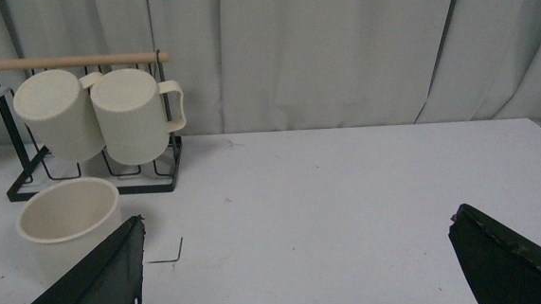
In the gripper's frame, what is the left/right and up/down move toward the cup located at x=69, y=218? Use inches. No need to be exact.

8 inches to the left / 9 inches down

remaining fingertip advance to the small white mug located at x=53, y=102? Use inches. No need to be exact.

12 inches

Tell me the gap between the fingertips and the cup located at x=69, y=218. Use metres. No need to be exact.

0.39 metres

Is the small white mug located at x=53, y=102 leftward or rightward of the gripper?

left

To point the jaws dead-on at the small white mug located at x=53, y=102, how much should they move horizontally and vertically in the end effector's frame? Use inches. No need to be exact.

9 inches to the left / 4 inches down

